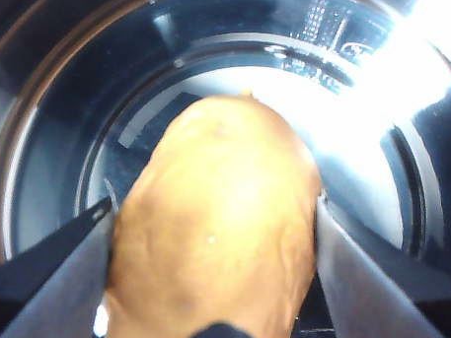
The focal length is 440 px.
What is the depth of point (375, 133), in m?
0.178
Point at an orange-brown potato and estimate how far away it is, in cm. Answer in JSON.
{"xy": [213, 243], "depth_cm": 10.9}
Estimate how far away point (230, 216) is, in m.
0.112
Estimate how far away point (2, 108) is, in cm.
14.3
